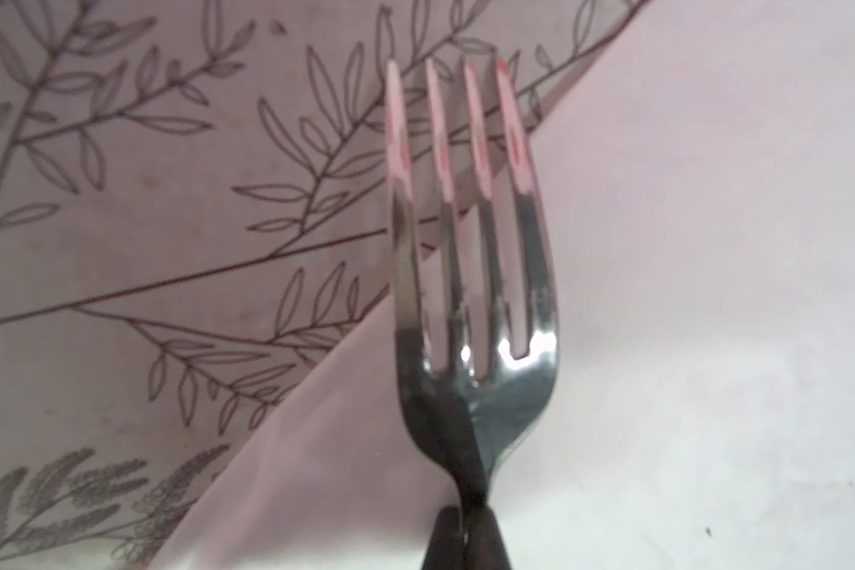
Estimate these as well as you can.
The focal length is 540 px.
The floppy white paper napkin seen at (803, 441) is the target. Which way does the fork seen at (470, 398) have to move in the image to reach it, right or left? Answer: right
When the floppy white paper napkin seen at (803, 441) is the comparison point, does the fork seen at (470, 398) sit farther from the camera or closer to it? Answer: closer
